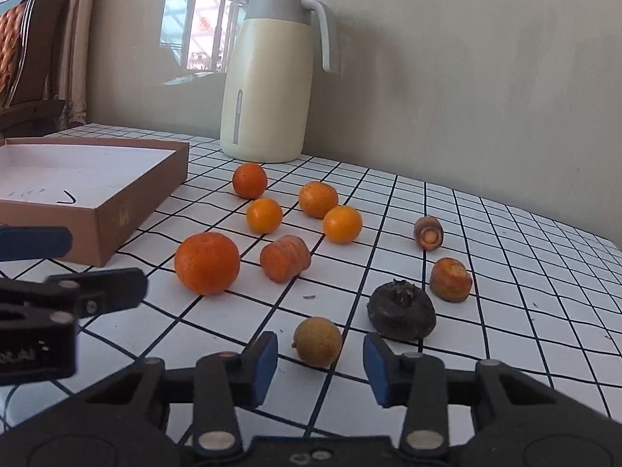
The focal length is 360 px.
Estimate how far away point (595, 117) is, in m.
0.45
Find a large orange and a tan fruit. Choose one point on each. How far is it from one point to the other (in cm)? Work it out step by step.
Large orange: at (208, 262), depth ≈ 20.8 cm
Tan fruit: at (316, 337), depth ≈ 17.6 cm
Offset across the image ≈ 7.6 cm
Depth offset = 20.8 − 17.6 = 3.2 cm
Distance = √(offset across the image² + depth offset²) = √(7.6² + 3.2²) = 8.2 cm
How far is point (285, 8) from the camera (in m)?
0.41
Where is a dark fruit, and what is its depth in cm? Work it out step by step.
Position in the image: (400, 309)
Edges: (367, 310), (434, 310)
Apparent size = 434 − 367 = 67 px
Actual size ≈ 4.2 cm
Depth = focal length × actual size / apparent size = 360 × 4.2 / 67 = 22.6 cm
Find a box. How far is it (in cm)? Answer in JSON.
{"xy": [100, 187], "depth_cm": 35.1}
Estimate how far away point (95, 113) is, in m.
0.72
